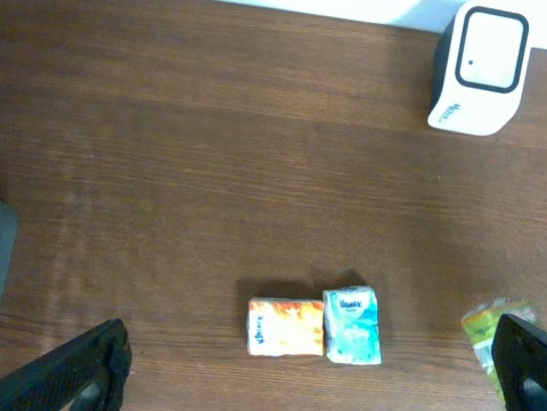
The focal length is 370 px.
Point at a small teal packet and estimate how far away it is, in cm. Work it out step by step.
Position in the image: (350, 303)
Edges: (349, 288), (354, 363)
Apparent size = √((354 − 349)² + (363 − 288)²) = 75 px
Real size ≈ 7.2 cm
Depth = focal length × real size ÷ apparent size = 370 × 7.2 ÷ 75 = 35.5 cm
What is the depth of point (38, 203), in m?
0.394
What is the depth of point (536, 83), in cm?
49.1
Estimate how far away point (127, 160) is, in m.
0.414
